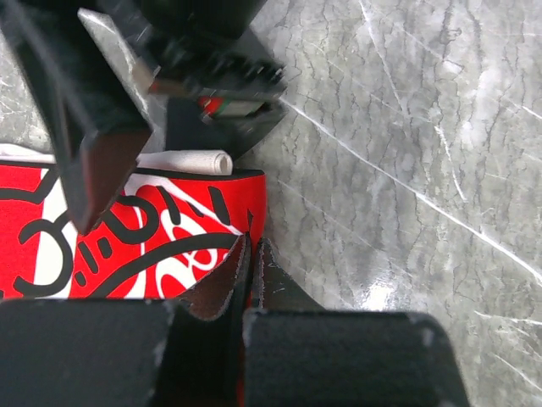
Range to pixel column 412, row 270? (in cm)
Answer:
19.2 cm
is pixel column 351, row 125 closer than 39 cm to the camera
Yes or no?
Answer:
yes
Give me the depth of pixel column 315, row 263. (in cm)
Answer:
19.6 cm
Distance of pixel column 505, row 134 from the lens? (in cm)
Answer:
18.9 cm
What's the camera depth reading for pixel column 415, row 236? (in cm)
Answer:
19.2 cm
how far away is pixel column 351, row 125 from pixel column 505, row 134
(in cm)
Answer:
8.8 cm
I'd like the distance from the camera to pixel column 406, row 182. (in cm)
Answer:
19.3 cm
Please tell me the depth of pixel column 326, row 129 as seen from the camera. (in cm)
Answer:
19.7 cm
